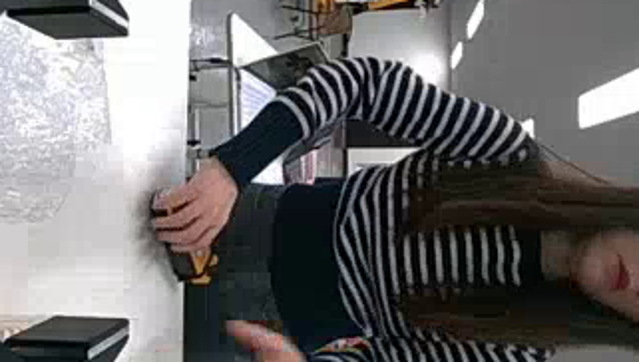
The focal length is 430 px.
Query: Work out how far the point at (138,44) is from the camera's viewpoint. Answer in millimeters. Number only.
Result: 533
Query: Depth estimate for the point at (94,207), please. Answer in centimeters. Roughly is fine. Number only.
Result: 45
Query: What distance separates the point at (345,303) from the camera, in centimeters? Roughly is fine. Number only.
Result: 75
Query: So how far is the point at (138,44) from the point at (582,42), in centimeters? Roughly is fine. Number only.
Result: 376
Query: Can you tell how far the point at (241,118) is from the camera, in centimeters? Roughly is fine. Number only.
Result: 121
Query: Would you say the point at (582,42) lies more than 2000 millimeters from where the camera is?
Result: yes
